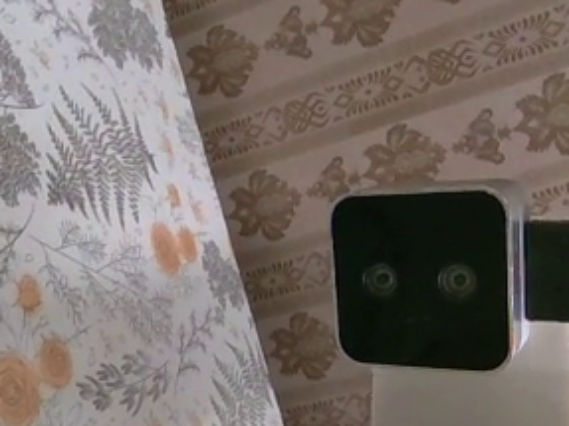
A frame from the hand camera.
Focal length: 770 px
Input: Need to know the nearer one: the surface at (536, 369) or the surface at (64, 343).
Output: The surface at (536, 369)
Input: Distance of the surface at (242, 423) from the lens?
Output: Around 0.605 m
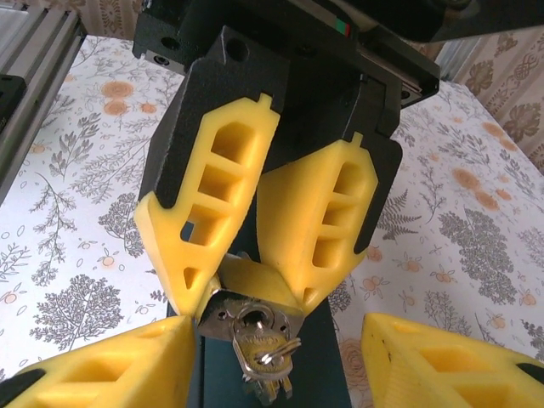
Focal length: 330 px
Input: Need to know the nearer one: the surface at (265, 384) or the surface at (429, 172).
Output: The surface at (265, 384)
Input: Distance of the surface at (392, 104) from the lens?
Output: Around 0.104 m
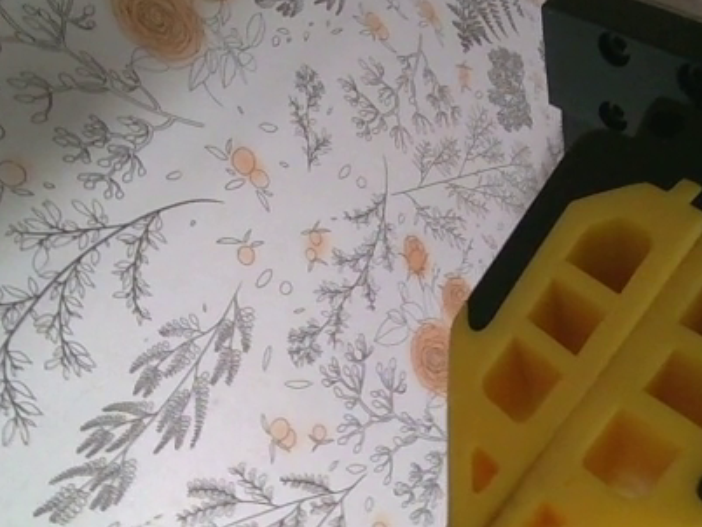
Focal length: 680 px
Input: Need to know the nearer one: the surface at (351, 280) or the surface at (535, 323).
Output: The surface at (535, 323)
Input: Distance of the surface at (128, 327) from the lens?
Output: Around 0.251 m
